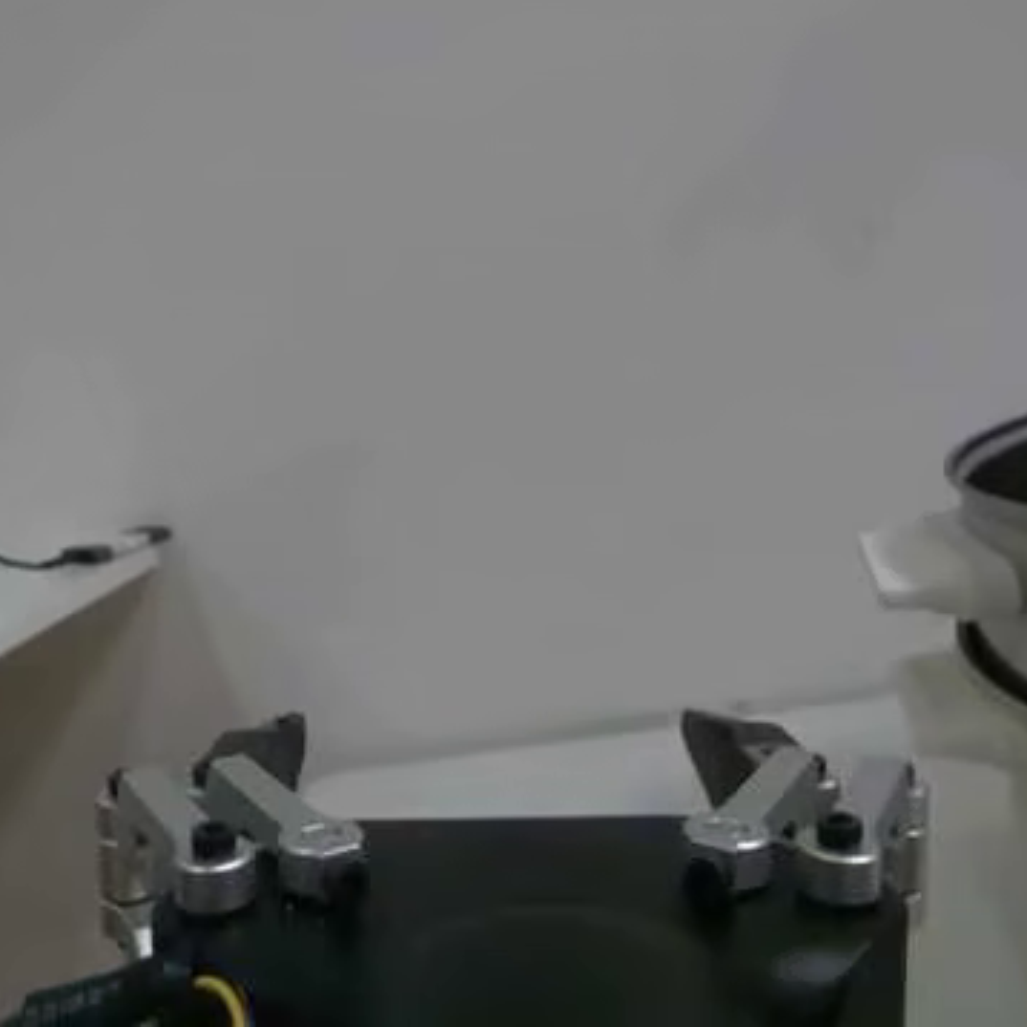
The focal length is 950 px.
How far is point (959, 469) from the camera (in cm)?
39.7
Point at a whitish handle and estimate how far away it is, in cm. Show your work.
Pixel: (939, 569)
Edge pixels: (867, 565), (1011, 565)
Size in pixels = 1011 - 867 = 144 px
True size ≈ 5.0 cm
Depth = focal length · true size / size in pixels = 950 · 5.0 / 144 = 33.0 cm
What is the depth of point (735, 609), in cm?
70.9
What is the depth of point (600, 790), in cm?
64.9
